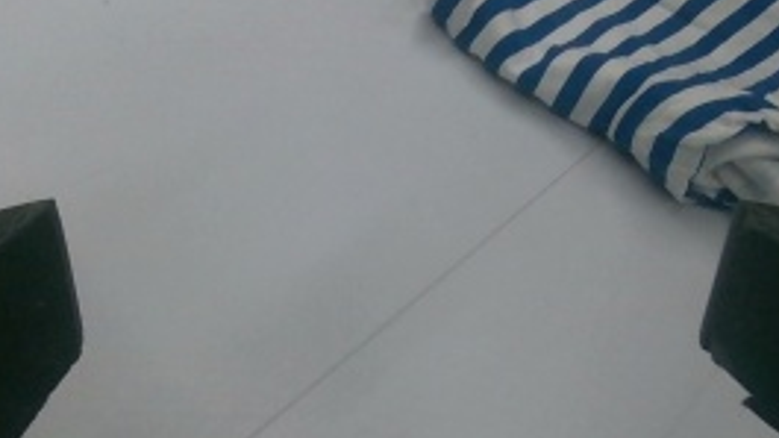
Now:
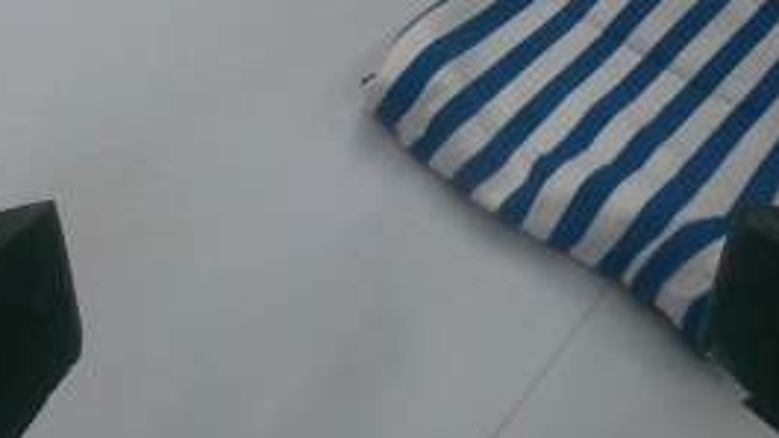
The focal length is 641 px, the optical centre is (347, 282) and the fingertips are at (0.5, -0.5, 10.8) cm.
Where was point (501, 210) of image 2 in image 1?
[519, 80]
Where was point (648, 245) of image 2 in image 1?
[625, 101]
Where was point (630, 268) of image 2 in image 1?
[612, 125]
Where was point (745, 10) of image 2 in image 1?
out of view
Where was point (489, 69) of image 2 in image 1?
out of view
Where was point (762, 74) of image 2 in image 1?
[732, 12]
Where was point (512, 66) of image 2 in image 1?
out of view
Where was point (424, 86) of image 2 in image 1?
out of view
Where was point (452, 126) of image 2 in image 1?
[489, 16]
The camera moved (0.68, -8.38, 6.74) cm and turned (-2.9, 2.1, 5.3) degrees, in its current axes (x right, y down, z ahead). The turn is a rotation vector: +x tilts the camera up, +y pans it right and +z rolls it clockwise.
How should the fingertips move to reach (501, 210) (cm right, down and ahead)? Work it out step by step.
Match in image 1: (519, 80)
Lens distortion: small
Without the rotation = (519, 80) rotated by (2.9, -2.1, -5.3) degrees = (476, 31)
Disparity in y = 31 - 210 = -179 px
Pixels from centre = 31 - 282 = -251 px
Depth = (focal length * move down - pixels from centre * move ahead) / disparity = (641 * (-8.38) - (-251) * 6.74) / (-179) = (-5371.58 - (-1691.74)) / (-179) = -3679.84 / (-179) = 20.6 cm
Right of the camera = (x - centre x) * depth / focal length = (501 - 347) * 20.6 / 641 = 4.9 cm
Down from the camera = (y - centre y) * depth / focal length = (210 - 282) * 20.6 / 641 = -2.3 cm
From the fingertips = (right, down, depth) - fingertips = (4.9, -2.3, 20.6) - (0.5, -0.5, 10.8) = (4.4, -1.8, 9.8) cm
Would closing now pinch that exact spot? no
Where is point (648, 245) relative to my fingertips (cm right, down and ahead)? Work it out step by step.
Match in image 1: (625, 101)
Lens distortion: small
Without the rotation = (625, 101) rotated by (2.9, -2.1, -5.3) degrees = (583, 44)
Disparity in y = 44 - 245 = -201 px
Pixels from centre = 44 - 282 = -238 px
Depth = (focal length * move down - pixels from centre * move ahead) / disparity = (641 * (-8.38) - (-238) * 6.74) / (-201) = (-5371.58 - (-1604.12)) / (-201) = -3767.46 / (-201) = 18.7 cm
Right of the camera = (x - centre x) * depth / focal length = (648 - 347) * 18.7 / 641 = 8.8 cm
Down from the camera = (y - centre y) * depth / focal length = (245 - 282) * 18.7 / 641 = -1.1 cm
From the fingertips = (right, down, depth) - fingertips = (8.8, -1.1, 18.7) - (0.5, -0.5, 10.8) = (8.3, -0.6, 7.9) cm
Would closing now pinch that exact spot? no
